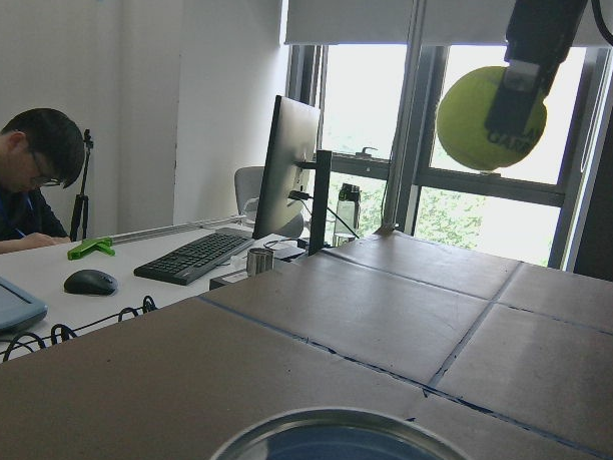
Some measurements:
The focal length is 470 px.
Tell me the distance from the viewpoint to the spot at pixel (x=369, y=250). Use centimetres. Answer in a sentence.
The camera is 119.2 centimetres from the spot at pixel (x=369, y=250).
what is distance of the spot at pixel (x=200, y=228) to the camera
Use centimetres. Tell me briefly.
Roughly 162.3 centimetres from the viewpoint.
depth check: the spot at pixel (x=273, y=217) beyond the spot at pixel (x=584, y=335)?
yes
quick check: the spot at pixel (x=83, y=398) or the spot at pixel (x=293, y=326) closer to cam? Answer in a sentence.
It's the spot at pixel (x=83, y=398).
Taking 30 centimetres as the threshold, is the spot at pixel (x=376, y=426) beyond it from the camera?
yes
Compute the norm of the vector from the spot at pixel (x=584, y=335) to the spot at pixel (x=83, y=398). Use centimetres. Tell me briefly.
About 76.0 centimetres, straight-line.
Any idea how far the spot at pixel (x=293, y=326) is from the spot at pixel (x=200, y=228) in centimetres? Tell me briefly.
approx 100.3 centimetres
